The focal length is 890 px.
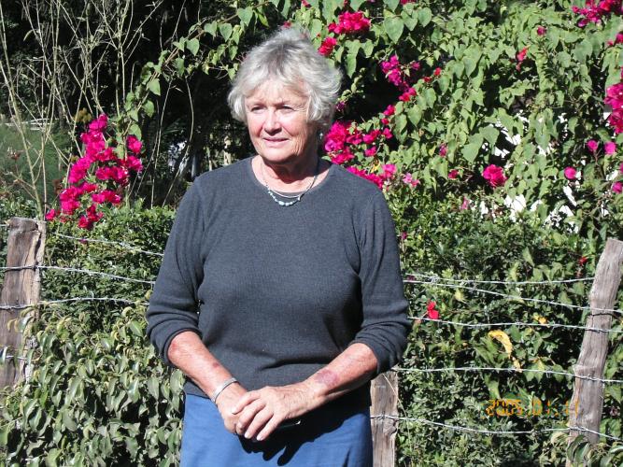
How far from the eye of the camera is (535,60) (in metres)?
5.14

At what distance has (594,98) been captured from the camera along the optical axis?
16.1 ft

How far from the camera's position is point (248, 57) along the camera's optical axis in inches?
82.3

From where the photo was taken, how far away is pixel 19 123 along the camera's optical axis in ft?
23.6

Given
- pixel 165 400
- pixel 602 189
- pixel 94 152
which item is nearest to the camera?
pixel 165 400

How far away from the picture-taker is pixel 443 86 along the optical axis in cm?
546

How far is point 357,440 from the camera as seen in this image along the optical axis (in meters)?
2.08

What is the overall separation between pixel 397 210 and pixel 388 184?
0.42 m

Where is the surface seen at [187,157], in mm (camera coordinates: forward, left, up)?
(9852, 1372, 841)

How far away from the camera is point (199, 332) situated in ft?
6.79

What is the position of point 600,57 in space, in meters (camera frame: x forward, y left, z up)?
(4.97, -1.61, 0.98)

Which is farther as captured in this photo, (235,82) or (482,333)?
(482,333)

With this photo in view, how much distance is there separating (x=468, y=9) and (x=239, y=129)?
6.39 m

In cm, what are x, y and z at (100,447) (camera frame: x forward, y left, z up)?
(310, 73, -74)

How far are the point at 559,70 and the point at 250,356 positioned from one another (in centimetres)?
349

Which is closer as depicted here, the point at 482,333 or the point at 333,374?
the point at 333,374

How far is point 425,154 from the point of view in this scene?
5.50m

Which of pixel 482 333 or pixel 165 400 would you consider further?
pixel 482 333

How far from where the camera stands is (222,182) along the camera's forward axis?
82.8 inches

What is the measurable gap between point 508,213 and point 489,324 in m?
1.48

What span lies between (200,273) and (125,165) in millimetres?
4008

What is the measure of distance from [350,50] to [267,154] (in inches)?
154

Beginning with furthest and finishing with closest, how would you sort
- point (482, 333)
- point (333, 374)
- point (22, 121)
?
point (22, 121) > point (482, 333) > point (333, 374)
